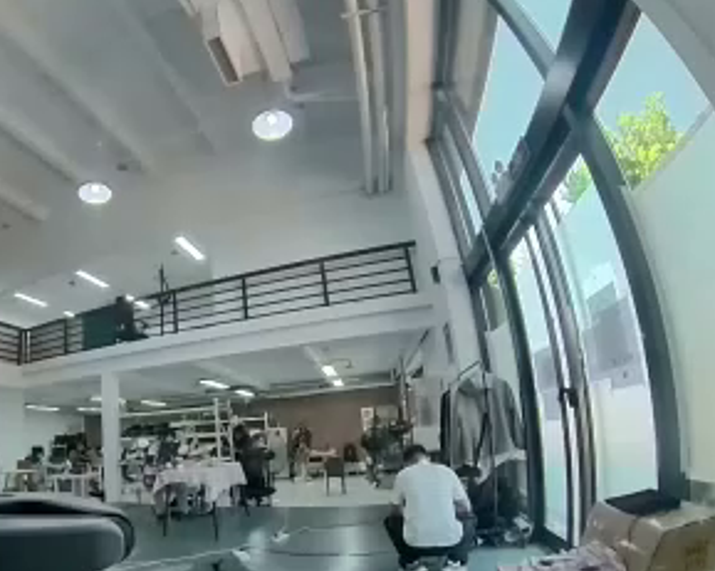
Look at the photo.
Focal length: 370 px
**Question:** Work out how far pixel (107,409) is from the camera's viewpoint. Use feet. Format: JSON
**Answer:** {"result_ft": 14.9}

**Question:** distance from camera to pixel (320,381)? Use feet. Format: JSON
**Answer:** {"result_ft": 19.2}

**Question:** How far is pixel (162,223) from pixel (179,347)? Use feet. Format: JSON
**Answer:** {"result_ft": 7.2}

